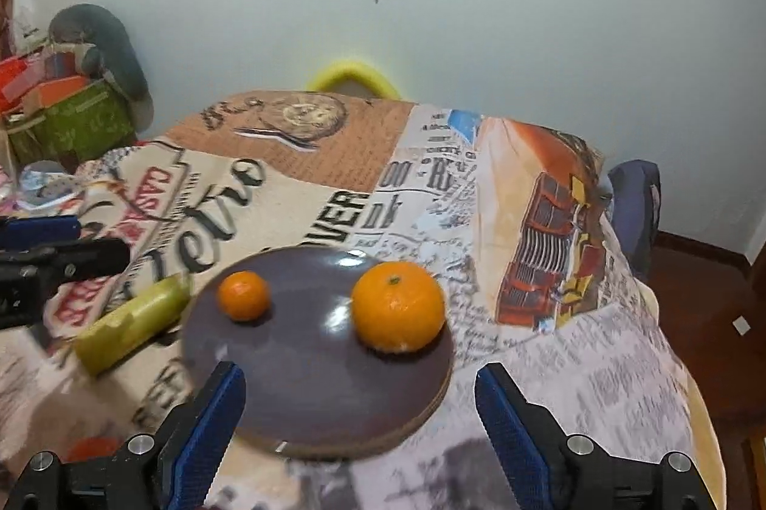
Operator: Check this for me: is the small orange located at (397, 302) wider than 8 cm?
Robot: No
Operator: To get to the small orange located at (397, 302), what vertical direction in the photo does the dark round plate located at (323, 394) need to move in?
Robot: Up
